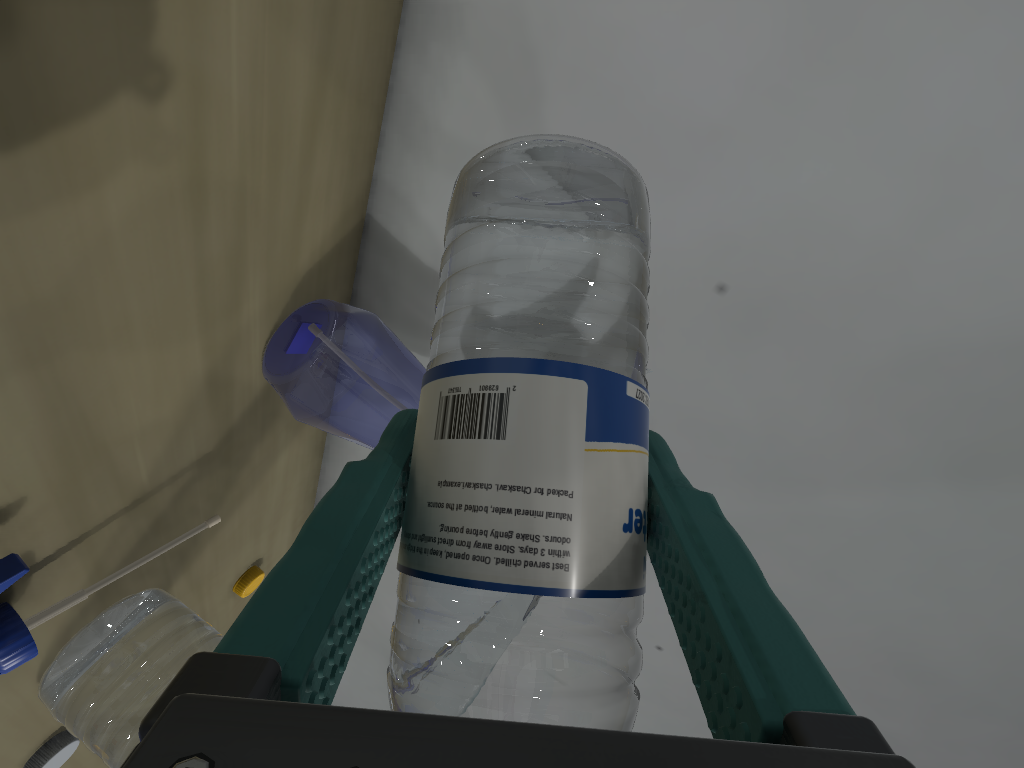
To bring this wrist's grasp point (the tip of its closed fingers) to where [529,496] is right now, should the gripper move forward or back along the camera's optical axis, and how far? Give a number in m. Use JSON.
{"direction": "back", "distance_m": 0.060}

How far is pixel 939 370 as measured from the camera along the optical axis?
244 millimetres

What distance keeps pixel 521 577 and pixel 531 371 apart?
1.70 inches

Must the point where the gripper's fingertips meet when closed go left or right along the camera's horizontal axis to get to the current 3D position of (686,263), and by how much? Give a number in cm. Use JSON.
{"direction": "right", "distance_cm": 8.7}

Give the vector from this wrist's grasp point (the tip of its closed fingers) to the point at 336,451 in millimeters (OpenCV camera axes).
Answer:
(-184, 50, 358)

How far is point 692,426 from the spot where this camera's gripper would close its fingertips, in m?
0.19

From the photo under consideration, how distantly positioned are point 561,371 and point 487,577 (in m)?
0.05

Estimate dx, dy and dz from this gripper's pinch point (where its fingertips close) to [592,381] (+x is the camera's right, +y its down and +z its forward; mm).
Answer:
(13, -20, -51)

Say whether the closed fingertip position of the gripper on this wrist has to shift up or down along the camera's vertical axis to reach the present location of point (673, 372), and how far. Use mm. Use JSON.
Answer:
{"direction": "up", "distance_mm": 26}

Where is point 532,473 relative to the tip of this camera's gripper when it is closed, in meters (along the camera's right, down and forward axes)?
(-0.001, 0.000, -0.059)

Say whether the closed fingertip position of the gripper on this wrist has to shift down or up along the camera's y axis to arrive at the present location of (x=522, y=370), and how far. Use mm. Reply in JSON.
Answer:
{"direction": "up", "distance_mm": 22}

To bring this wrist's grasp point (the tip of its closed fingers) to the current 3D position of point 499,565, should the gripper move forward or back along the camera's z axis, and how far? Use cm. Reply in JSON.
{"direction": "back", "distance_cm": 6.3}

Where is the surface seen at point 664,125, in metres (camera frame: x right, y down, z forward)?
(0.072, -0.122, 0.244)

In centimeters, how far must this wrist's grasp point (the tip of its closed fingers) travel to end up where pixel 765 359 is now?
17.6

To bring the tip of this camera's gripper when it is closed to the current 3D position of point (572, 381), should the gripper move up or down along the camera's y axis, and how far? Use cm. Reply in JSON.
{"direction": "up", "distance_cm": 2.0}

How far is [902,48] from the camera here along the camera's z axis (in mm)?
195

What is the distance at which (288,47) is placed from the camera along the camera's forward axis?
0.734 feet

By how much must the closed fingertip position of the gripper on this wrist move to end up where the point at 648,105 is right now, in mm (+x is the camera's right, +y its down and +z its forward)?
(60, -150, 75)

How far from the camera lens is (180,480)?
341mm

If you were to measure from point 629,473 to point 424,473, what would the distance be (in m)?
0.05
